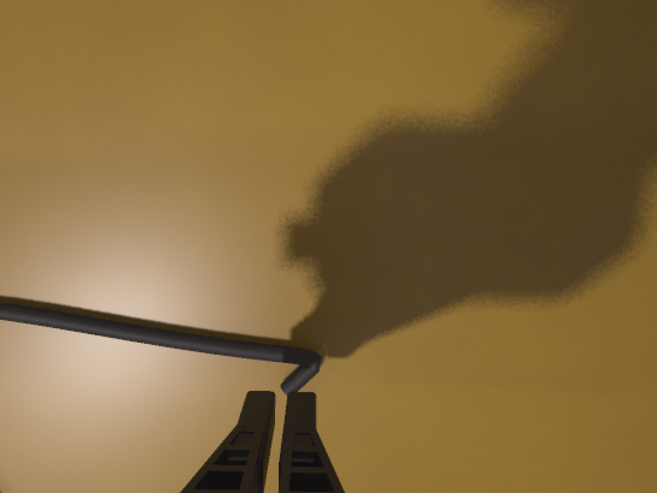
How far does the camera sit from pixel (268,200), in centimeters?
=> around 18.0cm
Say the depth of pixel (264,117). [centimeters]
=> around 17.5cm
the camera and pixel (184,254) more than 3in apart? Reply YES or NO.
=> YES
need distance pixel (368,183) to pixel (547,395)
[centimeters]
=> around 12.1cm
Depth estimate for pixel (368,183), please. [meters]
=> around 0.182m
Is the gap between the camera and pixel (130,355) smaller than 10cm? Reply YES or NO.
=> NO
